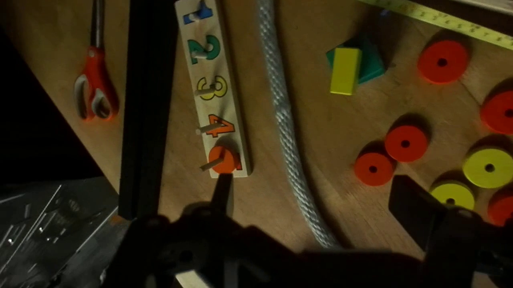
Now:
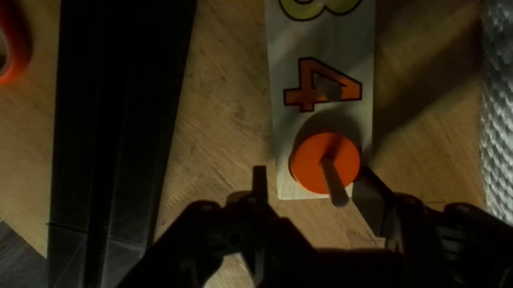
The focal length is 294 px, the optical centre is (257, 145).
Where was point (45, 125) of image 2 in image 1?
[122, 138]
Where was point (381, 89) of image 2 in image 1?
[244, 128]
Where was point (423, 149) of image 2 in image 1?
[266, 158]
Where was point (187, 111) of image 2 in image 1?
[171, 134]
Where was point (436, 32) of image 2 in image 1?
[261, 104]
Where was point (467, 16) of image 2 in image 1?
[272, 97]
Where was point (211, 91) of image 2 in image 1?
[179, 126]
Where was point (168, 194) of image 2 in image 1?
[166, 172]
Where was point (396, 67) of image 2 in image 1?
[248, 118]
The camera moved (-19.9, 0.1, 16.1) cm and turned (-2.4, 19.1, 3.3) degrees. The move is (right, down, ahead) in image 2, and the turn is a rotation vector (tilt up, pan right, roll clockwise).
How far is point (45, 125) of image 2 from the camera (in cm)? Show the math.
Same point in image 1: (122, 138)
Lens distortion: small
Without the rotation = (122, 138) rotated by (2.4, -19.1, -3.3) degrees = (-26, 135)
Shift in x = -26 − 45 = -71 px
Pixels from centre = -26 − 257 = -283 px
Depth = (focal length × move right − pixels from centre × move ahead) / shift = (294 × (-19.9) − (-283) × 16.1) / (-71) = (-5850.6 − (-4556.3)) / (-71) = -1294.3 / (-71) = 18.2 cm
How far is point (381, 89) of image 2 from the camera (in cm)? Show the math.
Same point in image 1: (244, 128)
Lens distortion: small
Without the rotation = (244, 128) rotated by (2.4, -19.1, -3.3) degrees = (139, 118)
Shift in x = 139 − 381 = -242 px
Pixels from centre = 139 − 257 = -118 px
Depth = (focal length × move right − pixels from centre × move ahead) / shift = (294 × (-19.9) − (-118) × 16.1) / (-242) = (-5850.6 − (-1899.8)) / (-242) = -3950.8 / (-242) = 16.3 cm
